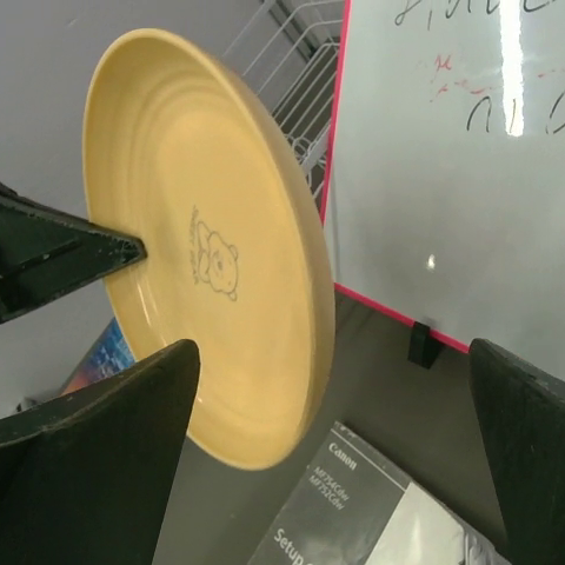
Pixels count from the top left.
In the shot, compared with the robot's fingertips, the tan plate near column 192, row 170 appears higher.
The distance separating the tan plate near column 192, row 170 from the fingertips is 5 inches.
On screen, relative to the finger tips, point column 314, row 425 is lower.
